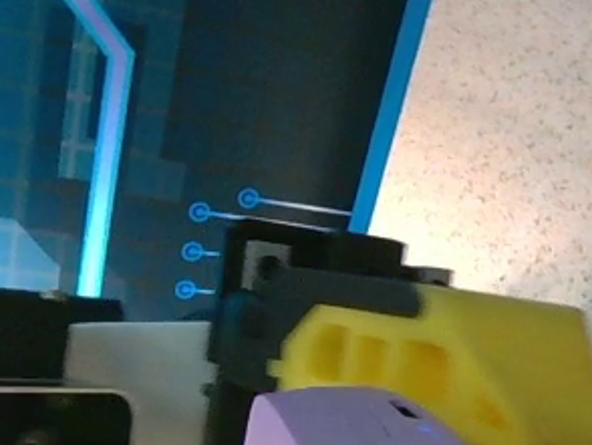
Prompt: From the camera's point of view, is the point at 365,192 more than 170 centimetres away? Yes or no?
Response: no

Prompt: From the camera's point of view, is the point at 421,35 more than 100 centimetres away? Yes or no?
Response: no

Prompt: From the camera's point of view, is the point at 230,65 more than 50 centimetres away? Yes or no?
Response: yes

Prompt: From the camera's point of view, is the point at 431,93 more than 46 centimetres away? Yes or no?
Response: yes

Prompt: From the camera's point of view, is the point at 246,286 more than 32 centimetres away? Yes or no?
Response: no

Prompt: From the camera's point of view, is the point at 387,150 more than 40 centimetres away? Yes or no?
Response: yes

